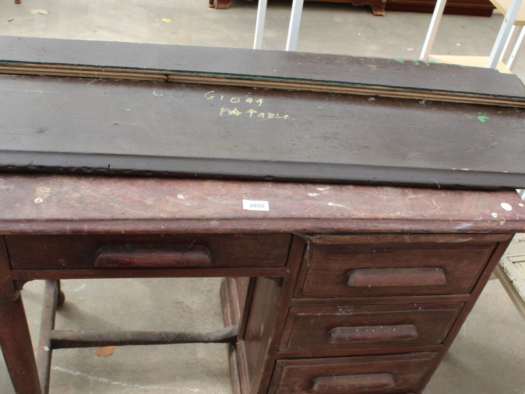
Input: From the camera, how far is the top drawer of desk at (147, 251)?
Output: Approximately 1.34 metres.
Input: From the camera, how far is the spot at pixel (221, 184)?
Output: Approximately 1.36 metres.
Input: From the camera, how far is the dark wooden table top at (241, 136)?
Output: Approximately 1.43 metres.
Input: From the camera, how far is the spot at pixel (352, 362)?
Output: Approximately 1.65 metres.
Input: From the camera, how far is the spot at pixel (346, 309)?
Output: Approximately 1.53 metres.
Input: From the camera, how far is the spot at pixel (448, 146)?
Output: Approximately 1.49 metres.
